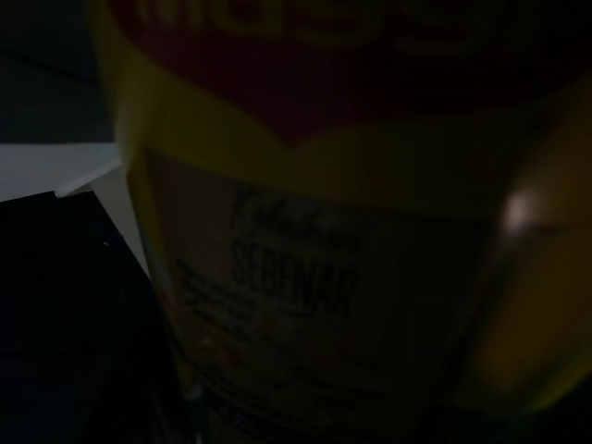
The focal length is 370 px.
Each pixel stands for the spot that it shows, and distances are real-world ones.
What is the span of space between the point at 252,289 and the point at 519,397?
2.05 inches

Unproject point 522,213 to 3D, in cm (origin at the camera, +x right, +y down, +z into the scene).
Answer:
(3.2, -0.1, 5.2)

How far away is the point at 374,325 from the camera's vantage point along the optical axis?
0.198 ft

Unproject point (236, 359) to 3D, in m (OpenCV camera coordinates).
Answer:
(-0.011, 0.026, 0.069)

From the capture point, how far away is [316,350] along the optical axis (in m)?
0.06

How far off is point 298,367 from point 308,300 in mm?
15

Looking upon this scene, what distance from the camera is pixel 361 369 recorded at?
6.4 centimetres

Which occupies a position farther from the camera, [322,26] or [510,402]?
[510,402]

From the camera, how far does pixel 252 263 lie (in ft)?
0.20

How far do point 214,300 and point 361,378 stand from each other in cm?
3.0

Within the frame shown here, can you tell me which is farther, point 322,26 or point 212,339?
point 212,339

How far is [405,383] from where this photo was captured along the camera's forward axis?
65 mm

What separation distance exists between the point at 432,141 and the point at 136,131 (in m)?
0.05

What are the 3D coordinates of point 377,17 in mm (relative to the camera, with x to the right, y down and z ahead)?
(10, -25, 45)

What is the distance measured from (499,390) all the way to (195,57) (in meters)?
0.07

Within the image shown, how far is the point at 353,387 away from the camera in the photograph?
0.219 ft

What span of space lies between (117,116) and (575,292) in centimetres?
8.2

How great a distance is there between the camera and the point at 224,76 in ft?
0.17

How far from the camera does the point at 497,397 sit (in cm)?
6.6

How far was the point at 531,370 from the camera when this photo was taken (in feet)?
0.21
